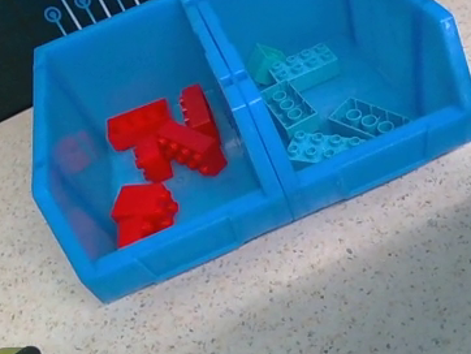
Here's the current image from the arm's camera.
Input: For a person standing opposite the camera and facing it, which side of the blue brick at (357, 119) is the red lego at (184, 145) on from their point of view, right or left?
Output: Right
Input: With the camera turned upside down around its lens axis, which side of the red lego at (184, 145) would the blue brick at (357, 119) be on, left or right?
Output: Left
